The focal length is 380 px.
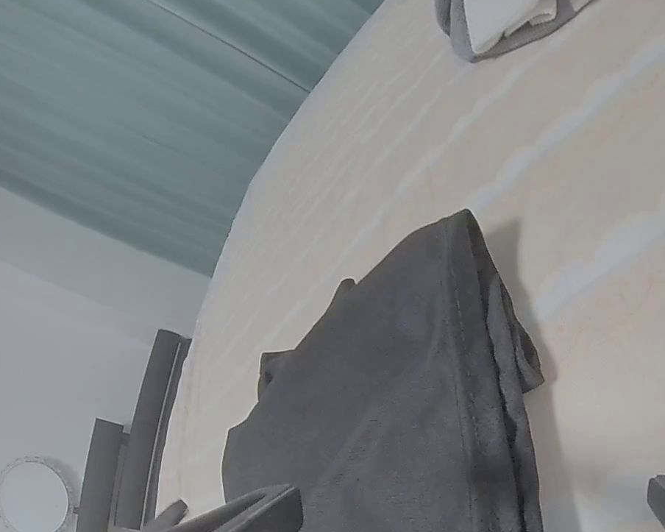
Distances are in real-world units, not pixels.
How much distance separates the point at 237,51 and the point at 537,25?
157.1cm

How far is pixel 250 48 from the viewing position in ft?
4.86

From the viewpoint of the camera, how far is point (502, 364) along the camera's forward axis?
0.12 meters

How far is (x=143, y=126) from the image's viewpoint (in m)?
1.83

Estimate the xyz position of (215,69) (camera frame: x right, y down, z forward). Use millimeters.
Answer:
(-525, -809, 1574)

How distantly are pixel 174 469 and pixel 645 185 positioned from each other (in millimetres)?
927

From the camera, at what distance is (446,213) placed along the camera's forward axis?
0.690 ft

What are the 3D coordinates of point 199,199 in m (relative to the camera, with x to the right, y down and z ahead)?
(-0.741, -0.361, 2.171)

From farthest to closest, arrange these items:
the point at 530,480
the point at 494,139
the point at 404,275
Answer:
the point at 494,139 > the point at 404,275 > the point at 530,480

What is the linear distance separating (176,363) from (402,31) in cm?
237.7

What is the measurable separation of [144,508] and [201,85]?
2.12m

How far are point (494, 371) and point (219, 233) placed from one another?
2393 millimetres

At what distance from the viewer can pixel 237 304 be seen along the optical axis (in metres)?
0.69

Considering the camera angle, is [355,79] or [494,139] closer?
[494,139]

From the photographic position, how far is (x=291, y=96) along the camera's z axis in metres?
1.63

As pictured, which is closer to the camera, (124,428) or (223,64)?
(223,64)

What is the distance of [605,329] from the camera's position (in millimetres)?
98

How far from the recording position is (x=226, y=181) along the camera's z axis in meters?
2.05

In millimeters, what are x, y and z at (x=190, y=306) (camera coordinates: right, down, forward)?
(-957, 254, 2621)

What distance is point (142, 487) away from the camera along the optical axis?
1950 millimetres

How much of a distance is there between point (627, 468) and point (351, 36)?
5.253 ft

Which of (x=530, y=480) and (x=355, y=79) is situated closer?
(x=530, y=480)

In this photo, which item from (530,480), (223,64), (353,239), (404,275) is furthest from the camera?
(223,64)
